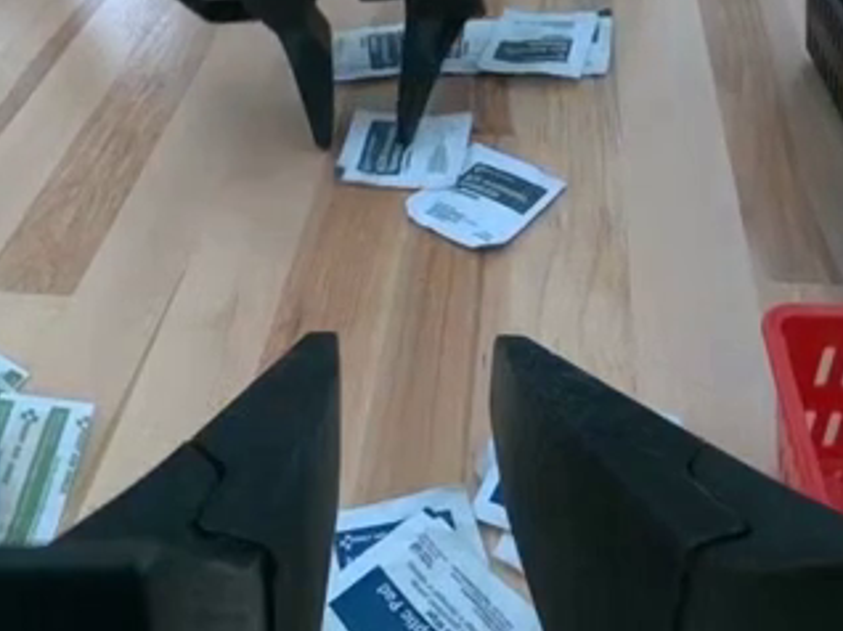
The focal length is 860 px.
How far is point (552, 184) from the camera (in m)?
0.362
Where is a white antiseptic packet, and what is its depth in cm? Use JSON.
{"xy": [383, 163], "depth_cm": 38.8}
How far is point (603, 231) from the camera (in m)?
0.340
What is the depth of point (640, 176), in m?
0.361
